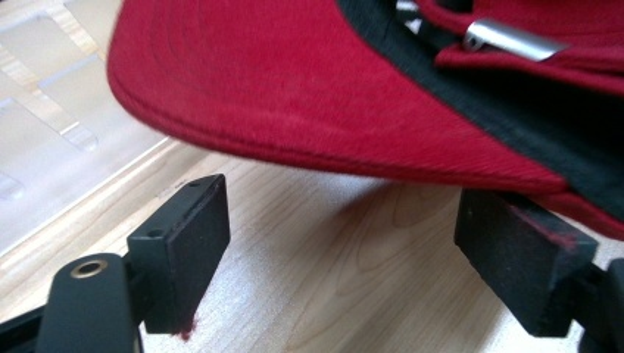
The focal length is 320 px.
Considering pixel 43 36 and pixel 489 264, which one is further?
pixel 43 36

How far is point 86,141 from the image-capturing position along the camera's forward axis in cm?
16.5

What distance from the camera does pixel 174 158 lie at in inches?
7.75

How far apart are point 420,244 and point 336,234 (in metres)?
0.04

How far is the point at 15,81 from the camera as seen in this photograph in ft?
0.58

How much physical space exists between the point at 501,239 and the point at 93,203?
0.20m

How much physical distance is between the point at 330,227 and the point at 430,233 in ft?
0.16

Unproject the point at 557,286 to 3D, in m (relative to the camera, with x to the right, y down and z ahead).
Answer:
(0.047, 0.021, 0.061)

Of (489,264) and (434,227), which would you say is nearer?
(489,264)

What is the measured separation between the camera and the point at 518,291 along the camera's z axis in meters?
0.07

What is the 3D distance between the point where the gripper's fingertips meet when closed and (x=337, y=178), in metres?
0.07

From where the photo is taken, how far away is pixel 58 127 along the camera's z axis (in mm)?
151

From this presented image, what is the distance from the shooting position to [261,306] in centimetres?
14.4

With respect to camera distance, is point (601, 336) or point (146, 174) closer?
point (601, 336)

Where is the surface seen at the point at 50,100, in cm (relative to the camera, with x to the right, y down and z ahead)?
(-12.0, -3.5, 14.3)

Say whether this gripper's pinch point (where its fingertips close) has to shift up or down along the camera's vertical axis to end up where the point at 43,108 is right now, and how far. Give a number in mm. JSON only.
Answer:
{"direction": "up", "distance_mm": 37}

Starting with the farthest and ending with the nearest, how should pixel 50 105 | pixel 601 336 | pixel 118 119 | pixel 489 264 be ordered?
pixel 118 119 > pixel 50 105 > pixel 489 264 > pixel 601 336

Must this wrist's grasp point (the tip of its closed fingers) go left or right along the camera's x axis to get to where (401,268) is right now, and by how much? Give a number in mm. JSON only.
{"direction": "right", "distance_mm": 32}

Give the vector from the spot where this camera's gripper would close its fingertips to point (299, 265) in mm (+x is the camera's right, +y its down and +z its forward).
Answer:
(-16, 37, 41)

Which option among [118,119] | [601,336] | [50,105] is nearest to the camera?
[601,336]

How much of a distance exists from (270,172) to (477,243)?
12.4 cm

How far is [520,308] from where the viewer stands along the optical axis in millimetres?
69

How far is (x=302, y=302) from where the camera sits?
14.4 cm

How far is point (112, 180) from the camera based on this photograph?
19.0 centimetres

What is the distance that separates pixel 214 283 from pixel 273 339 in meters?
0.04

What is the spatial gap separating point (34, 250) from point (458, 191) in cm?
22.8

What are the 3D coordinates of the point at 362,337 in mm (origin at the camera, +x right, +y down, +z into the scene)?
(21, 68, 134)
